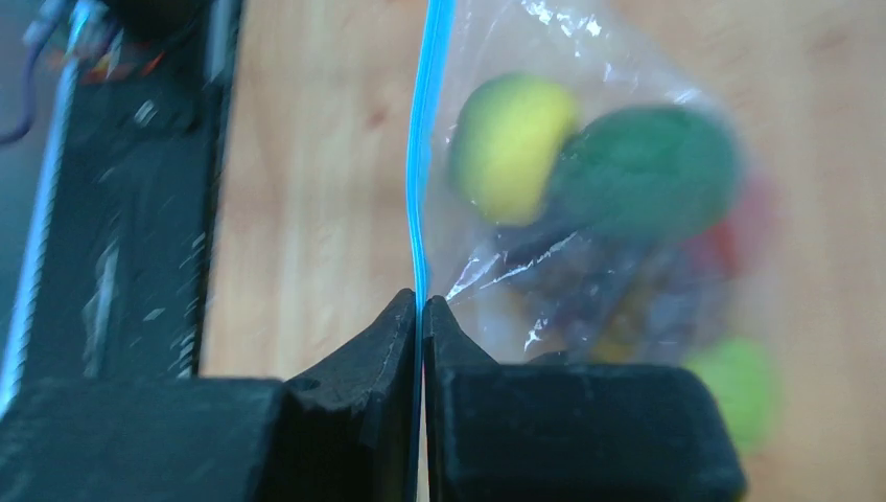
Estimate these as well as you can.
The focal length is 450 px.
So how far away from us is the fruit at column 733, row 368 in this picture?
[A] 47.4 centimeters [B] 28.7 centimeters [C] 10.6 centimeters [D] 17.4 centimeters
=> B
In the left-right direction, how far is the fruit at column 733, row 368 from the fingers?
[A] 19.7 centimeters to the left [B] 19.7 centimeters to the right
=> B
